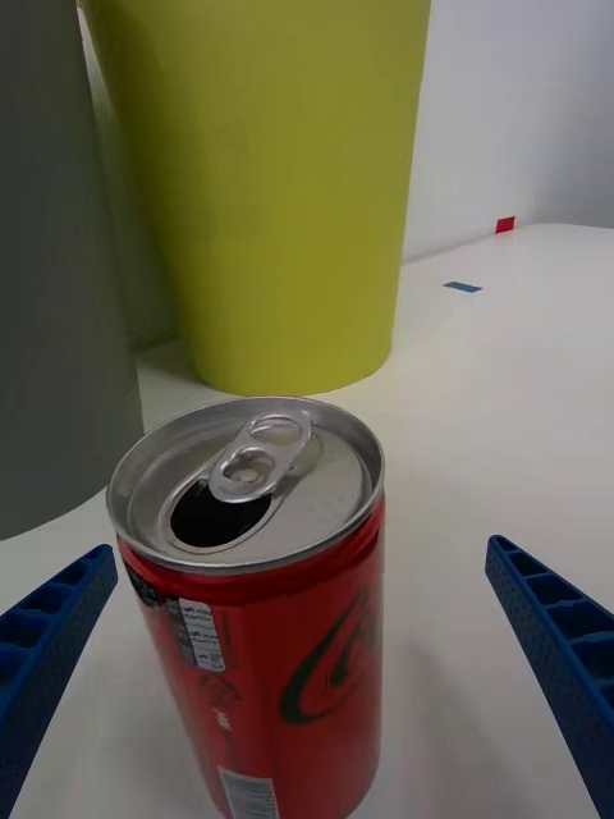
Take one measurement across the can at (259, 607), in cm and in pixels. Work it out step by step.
Actual size ≈ 4.8 cm
Edge pixels: (141, 607), (381, 607)
Size in the image = 381 - 141 = 240 px
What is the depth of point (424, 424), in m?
0.296
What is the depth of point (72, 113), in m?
0.203
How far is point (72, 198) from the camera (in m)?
0.209
